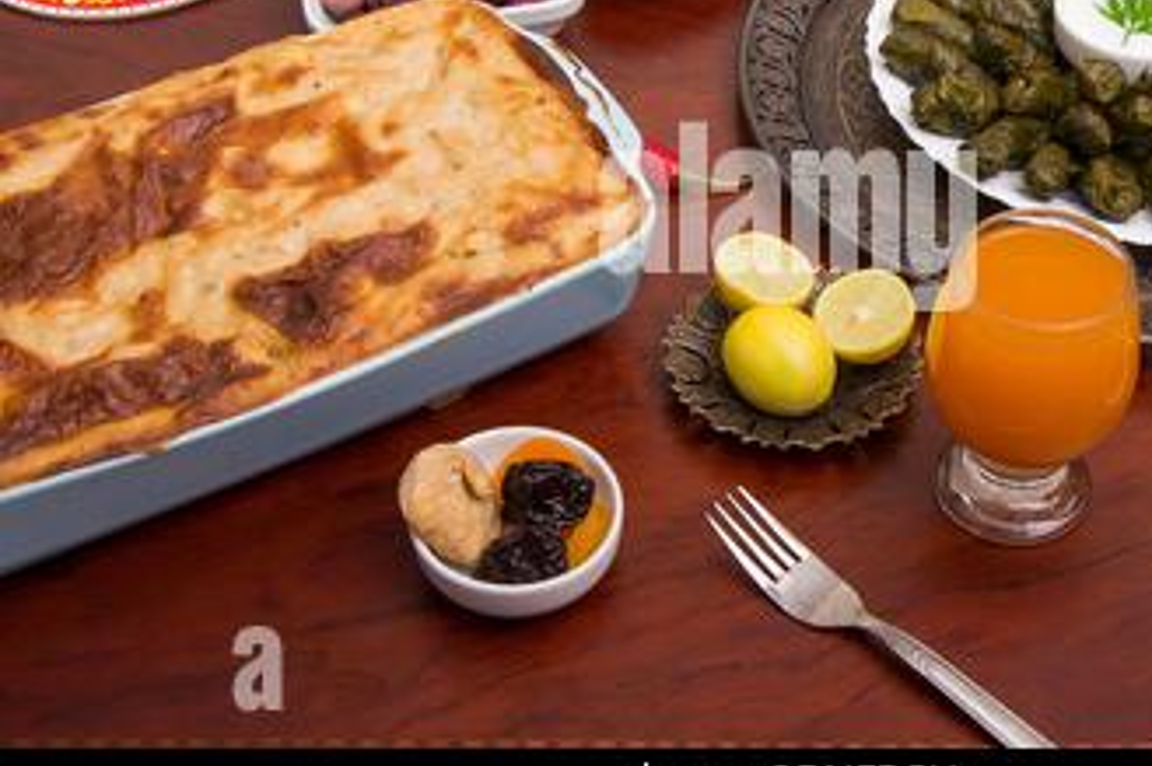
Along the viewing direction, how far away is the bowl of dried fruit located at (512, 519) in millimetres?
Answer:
1137
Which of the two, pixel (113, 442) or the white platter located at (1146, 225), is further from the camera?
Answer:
white platter located at (1146, 225)
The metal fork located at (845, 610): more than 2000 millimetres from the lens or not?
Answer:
no
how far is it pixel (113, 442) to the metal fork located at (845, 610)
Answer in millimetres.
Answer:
277
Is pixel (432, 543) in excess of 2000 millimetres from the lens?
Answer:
no
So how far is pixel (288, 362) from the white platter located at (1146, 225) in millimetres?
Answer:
377
